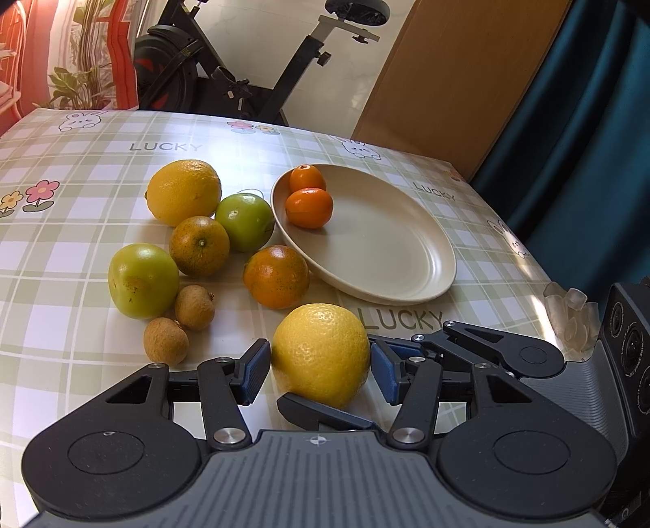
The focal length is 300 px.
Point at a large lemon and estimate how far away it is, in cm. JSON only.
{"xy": [321, 347], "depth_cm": 13.2}
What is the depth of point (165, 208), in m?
0.197
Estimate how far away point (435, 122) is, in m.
0.580
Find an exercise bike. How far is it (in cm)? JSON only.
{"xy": [167, 55], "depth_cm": 78.0}
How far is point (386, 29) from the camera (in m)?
0.858
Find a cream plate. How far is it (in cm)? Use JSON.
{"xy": [382, 250], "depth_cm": 28.8}
